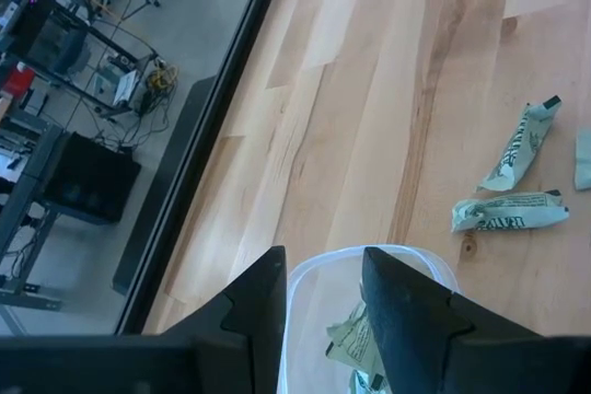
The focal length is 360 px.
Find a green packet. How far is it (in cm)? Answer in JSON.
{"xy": [522, 148], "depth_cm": 17.8}
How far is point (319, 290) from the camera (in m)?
0.239
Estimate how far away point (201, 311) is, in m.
0.066
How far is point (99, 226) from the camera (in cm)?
261.4
